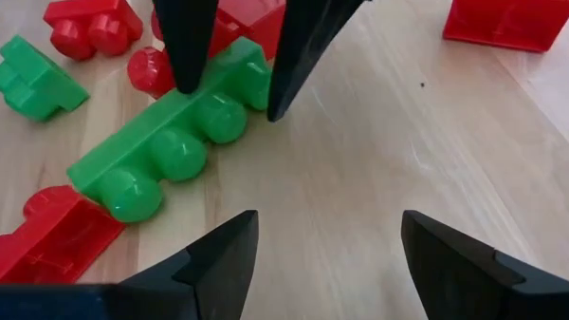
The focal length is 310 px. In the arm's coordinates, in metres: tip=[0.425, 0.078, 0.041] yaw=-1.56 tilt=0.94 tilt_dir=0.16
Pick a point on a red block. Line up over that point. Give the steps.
Red block: pixel (513, 19)
Going straight down, the gripper lands at: (344, 259)
Gap right in the image ≈ 0.115 m
Gap up in the image ≈ 0.136 m
Image right, in the arm's axes = (cos(yaw), sin(yaw)) = (cos(-1.56), sin(-1.56)) = (0.011, -1.000)
Image up, in the arm's axes = (-sin(yaw), cos(yaw)) = (1.000, 0.011)
Move = gap right · image right + gap up · image up = 0.115 · (0.011, -1.000) + 0.136 · (1.000, 0.011) = (0.137, -0.114) m
Target = tip + move = (0.425, 0.078) + (0.137, -0.114) = (0.562, -0.036) m
Length of the move = √(0.137² + (-0.114)²) = 0.178 m
Lined up before the move (within 0.02 m)? 0.178 ≥ 0.02, so no
